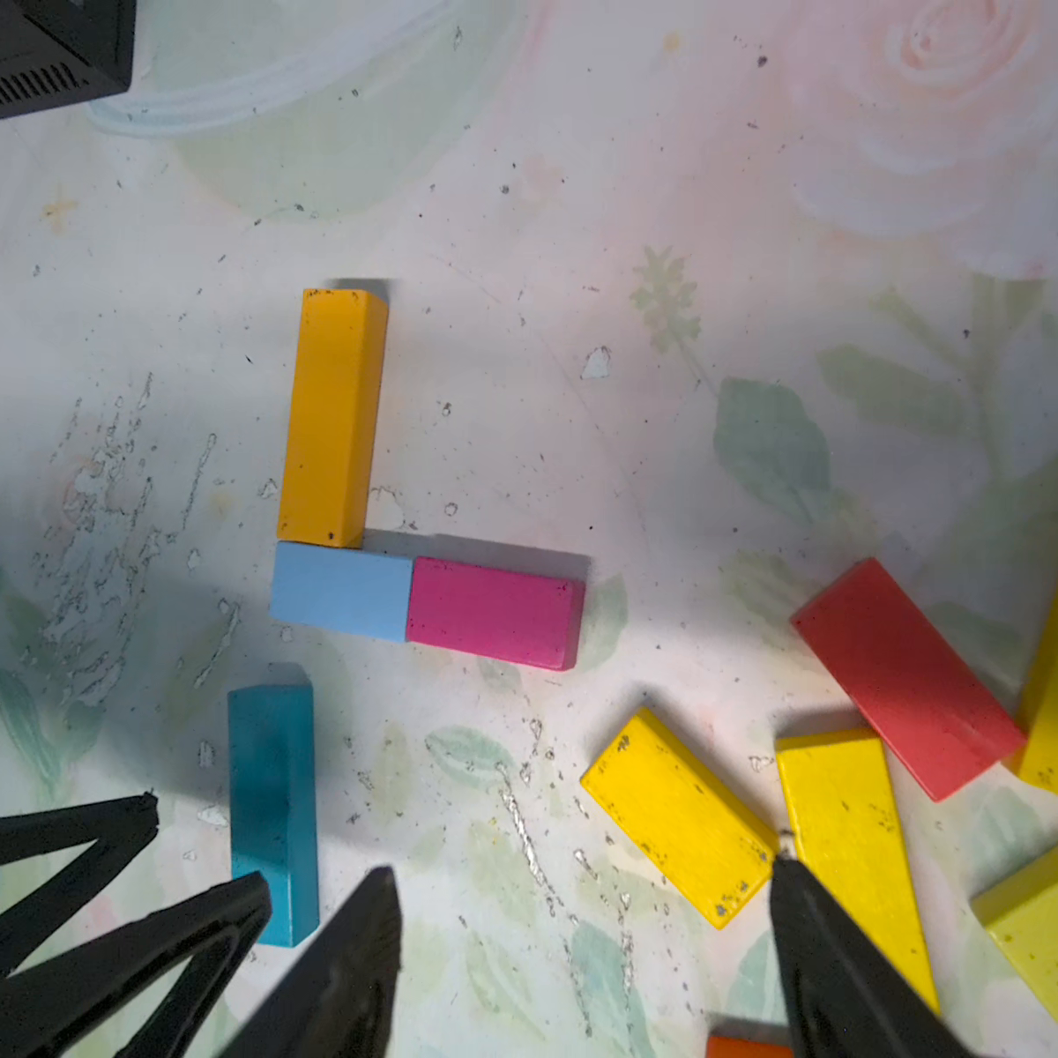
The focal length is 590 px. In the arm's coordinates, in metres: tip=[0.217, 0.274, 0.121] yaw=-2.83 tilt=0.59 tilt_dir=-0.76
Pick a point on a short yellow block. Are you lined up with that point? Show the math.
Short yellow block: pixel (682, 817)
Going straight down, the gripper lands at: (664, 727)
Gap right in the picture ≈ 0.007 m
Gap up in the picture ≈ -0.024 m
Picture right, in the arm's axes = (cos(yaw), sin(yaw)) = (cos(-2.83), sin(-2.83)) = (-0.952, -0.307)
Picture up, in the arm's axes = (-sin(yaw), cos(yaw)) = (0.307, -0.952)
Move = gap right × picture right + gap up × picture up = 0.007 × (-0.952, -0.307) + (-0.024) × (0.307, -0.952) = (-0.014, 0.021) m
Target = tip + move = (0.217, 0.274) + (-0.014, 0.021) = (0.203, 0.295) m
Length of the move = √((-0.014)² + 0.021²) = 0.025 m
Lined up (within 0.02 m)? 0.025 ≥ 0.02, so no
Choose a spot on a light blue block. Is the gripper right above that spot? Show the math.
Light blue block: pixel (342, 589)
Going straight down, the gripper lands at: (664, 727)
Gap right in the picture ≈ -0.119 m
Gap up in the picture ≈ 0.039 m
Picture right, in the arm's axes = (cos(yaw), sin(yaw)) = (cos(-2.83), sin(-2.83)) = (-0.952, -0.307)
Picture up, in the arm's axes = (-sin(yaw), cos(yaw)) = (0.307, -0.952)
Move = gap right × picture right + gap up × picture up = -0.119 × (-0.952, -0.307) + 0.039 × (0.307, -0.952) = (0.125, -0.001) m
Target = tip + move = (0.217, 0.274) + (0.125, -0.001) = (0.342, 0.273) m
Length of the move = √(0.125² + (-0.001)²) = 0.125 m
Lined up (within 0.02 m)? 0.125 ≥ 0.02, so no
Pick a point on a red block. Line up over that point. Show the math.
Red block: pixel (935, 714)
Going straight down, the gripper lands at: (664, 727)
Gap right in the picture ≈ 0.076 m
Gap up in the picture ≈ 0.010 m
Picture right, in the arm's axes = (cos(yaw), sin(yaw)) = (cos(-2.83), sin(-2.83)) = (-0.952, -0.307)
Picture up, in the arm's axes = (-sin(yaw), cos(yaw)) = (0.307, -0.952)
Move = gap right × picture right + gap up × picture up = 0.076 × (-0.952, -0.307) + 0.010 × (0.307, -0.952) = (-0.069, -0.033) m
Target = tip + move = (0.217, 0.274) + (-0.069, -0.033) = (0.148, 0.241) m
Length of the move = √((-0.069)² + (-0.033)²) = 0.076 m
Lined up to begin with (within 0.02 m)? 0.076 ≥ 0.02, so no
